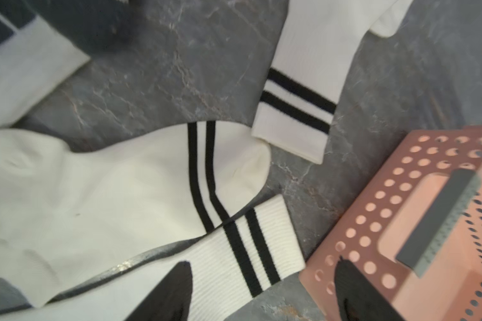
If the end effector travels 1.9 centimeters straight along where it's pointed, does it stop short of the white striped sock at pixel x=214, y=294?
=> Yep.
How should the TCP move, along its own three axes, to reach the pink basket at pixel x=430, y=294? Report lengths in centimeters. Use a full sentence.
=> The gripper should go 23.7 centimeters right, 21.2 centimeters down and 12.0 centimeters forward.
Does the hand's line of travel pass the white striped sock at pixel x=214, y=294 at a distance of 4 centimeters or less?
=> Nope.
